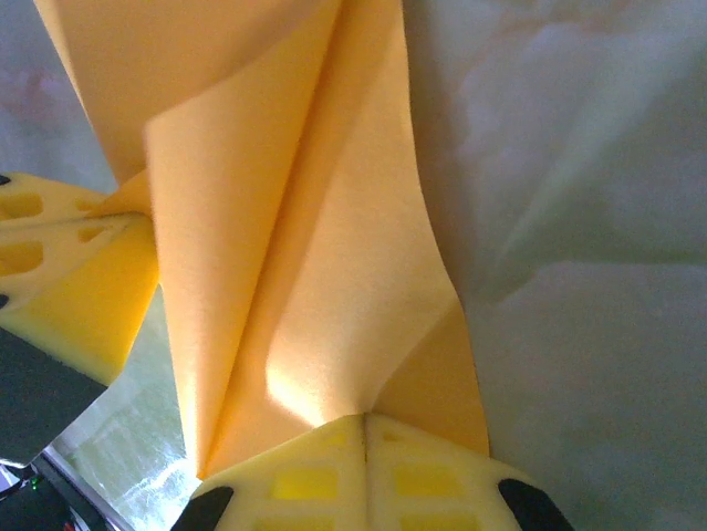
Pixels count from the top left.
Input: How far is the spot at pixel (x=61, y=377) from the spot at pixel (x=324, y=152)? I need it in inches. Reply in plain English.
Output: Between the spot at pixel (x=61, y=377) and the spot at pixel (x=324, y=152), the distance is 3.0 in.
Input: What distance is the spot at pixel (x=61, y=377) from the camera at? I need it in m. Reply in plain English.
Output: From where the picture was taken, the spot at pixel (x=61, y=377) is about 0.094 m away.
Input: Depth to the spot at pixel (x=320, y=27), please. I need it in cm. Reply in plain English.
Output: From where the picture was taken, the spot at pixel (x=320, y=27) is about 6.4 cm away.
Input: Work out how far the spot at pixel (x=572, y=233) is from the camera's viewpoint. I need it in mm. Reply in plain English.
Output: Relative to the camera, the spot at pixel (x=572, y=233) sits at a depth of 55 mm.
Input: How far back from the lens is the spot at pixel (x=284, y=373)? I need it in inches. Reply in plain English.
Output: The spot at pixel (x=284, y=373) is at a depth of 4.0 in.
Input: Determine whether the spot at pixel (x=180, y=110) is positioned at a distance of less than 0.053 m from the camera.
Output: No.
